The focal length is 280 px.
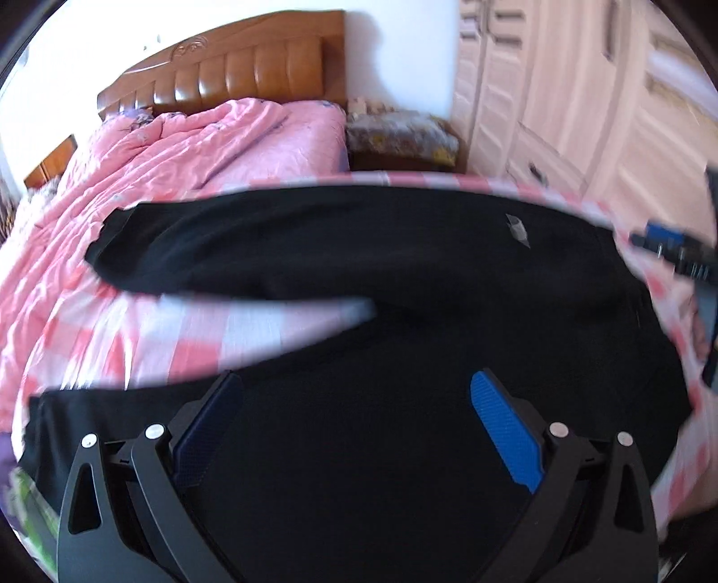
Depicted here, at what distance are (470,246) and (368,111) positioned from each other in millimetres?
1431

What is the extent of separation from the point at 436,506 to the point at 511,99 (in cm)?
113.6

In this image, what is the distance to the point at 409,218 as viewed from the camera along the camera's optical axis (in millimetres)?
309

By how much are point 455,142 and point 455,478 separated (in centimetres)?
139.9

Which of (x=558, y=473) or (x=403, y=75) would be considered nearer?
(x=558, y=473)

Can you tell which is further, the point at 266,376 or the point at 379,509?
the point at 266,376

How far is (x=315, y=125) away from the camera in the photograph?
928 millimetres

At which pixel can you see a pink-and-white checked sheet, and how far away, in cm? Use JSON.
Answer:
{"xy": [134, 332], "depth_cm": 24.4}

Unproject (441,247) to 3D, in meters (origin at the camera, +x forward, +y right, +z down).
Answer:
(0.277, 0.088, -0.051)

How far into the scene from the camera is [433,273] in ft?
0.750

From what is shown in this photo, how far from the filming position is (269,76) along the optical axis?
106.1 centimetres

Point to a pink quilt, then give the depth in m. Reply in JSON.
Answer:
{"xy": [179, 148], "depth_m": 0.731}

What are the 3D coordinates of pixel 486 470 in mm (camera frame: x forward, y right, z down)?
(149, 90, 121)

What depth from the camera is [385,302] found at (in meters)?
0.226

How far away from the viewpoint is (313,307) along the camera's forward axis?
0.244 metres

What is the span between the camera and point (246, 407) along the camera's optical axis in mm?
187

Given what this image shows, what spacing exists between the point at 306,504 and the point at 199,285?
0.234 metres

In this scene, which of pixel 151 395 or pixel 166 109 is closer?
pixel 151 395

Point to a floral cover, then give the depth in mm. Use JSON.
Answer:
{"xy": [404, 134], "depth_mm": 1159}

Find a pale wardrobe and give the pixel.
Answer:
[583,90]

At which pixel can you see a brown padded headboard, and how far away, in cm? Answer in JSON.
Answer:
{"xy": [234, 72], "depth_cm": 101.9}

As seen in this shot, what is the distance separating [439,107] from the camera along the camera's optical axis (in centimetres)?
135.1

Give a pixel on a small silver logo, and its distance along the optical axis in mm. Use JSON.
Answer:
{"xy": [518, 230], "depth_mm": 293}
